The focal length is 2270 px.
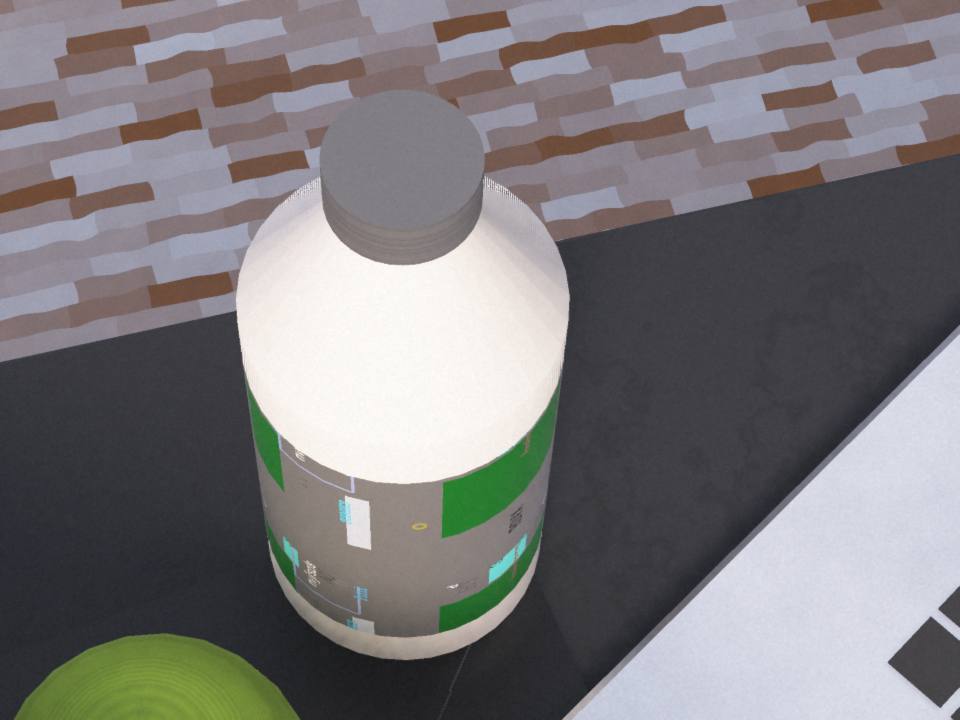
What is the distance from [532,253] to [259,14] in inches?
39.46

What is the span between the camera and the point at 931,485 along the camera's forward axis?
558mm

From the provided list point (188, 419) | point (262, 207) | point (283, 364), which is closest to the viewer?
point (283, 364)

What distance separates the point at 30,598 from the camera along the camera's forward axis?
1.810ft

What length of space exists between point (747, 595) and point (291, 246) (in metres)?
0.163

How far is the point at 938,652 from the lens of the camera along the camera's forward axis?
53.6 centimetres

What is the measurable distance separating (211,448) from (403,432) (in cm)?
14.2

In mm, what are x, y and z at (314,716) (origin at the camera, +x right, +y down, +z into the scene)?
(-39, 84, 538)

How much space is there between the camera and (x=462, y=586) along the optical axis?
0.512 metres

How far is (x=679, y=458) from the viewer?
0.574 m

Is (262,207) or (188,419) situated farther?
(262,207)

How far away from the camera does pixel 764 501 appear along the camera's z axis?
569 millimetres

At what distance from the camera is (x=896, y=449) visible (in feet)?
1.844

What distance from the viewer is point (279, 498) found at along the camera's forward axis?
0.495 meters

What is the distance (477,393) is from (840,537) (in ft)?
0.478

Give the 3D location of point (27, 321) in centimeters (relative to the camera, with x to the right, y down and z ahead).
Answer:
(-26.1, -2.2, 131.4)

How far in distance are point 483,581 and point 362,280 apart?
0.375 ft

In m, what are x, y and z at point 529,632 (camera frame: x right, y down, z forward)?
(0.012, 0.066, 0.550)

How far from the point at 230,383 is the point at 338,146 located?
17.7 cm

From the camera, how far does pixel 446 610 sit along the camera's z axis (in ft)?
1.711

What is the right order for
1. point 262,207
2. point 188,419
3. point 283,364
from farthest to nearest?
1. point 262,207
2. point 188,419
3. point 283,364

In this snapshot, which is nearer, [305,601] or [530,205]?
[305,601]
